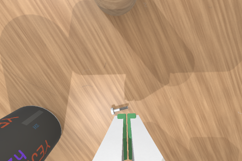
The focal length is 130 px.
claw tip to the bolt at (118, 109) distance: 1 in
